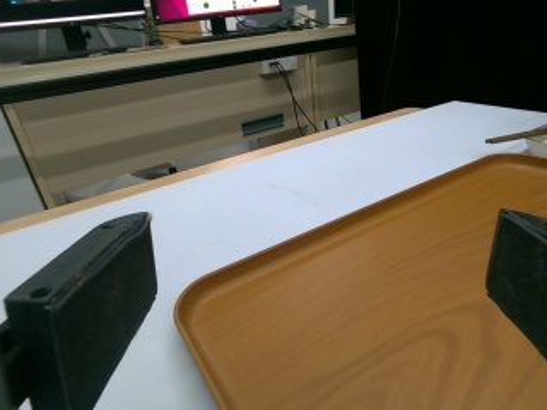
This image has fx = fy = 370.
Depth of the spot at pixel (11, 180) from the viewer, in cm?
120.8cm.
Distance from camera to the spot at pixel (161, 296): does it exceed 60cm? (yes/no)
No.
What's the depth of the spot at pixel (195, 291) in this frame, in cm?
24.6cm.
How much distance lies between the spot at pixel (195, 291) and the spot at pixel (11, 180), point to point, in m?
1.254m.
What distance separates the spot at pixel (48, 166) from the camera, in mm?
1280mm.
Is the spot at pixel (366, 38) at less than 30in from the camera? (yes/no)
No.
